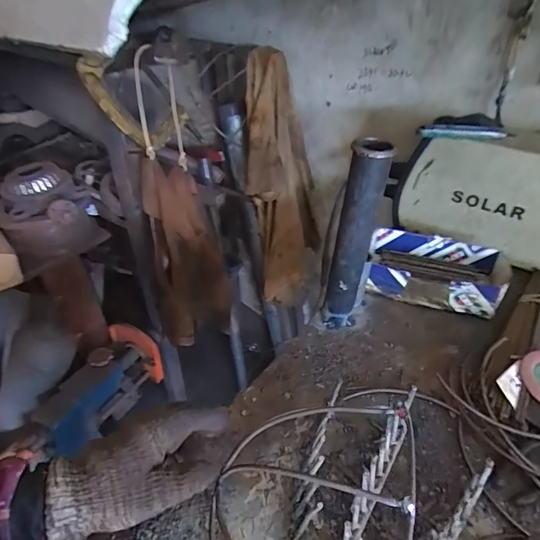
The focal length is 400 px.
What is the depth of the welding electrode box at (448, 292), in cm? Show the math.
Edge pixels: (369, 252), (508, 281)
Physical size: about 25.7 cm
Size in the image = sqrt((508 - 369)^2 + (281 - 252)^2) = 142 px
Depth = focal length * physical size / size in the image = 400 * 25.7 / 142 = 72.4 cm
